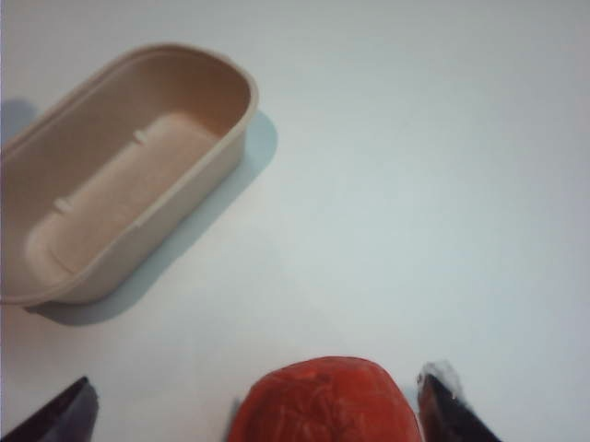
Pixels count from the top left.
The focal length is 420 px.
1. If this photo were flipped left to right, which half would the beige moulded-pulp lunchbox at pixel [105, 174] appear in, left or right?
right
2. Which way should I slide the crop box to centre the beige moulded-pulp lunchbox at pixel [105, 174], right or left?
left
